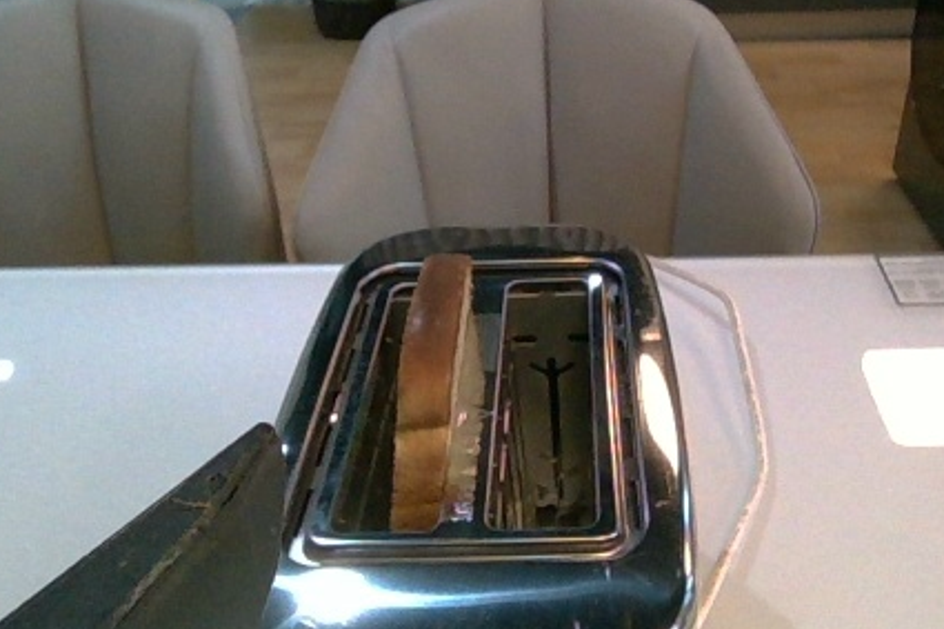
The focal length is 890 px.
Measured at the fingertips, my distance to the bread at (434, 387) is 21.5 centimeters.
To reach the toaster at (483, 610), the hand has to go left.
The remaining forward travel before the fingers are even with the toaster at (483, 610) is 10.1 centimeters.
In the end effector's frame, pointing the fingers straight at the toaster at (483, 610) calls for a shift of 3.5 centimeters left and 15.2 centimeters down.
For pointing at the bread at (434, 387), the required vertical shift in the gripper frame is down.
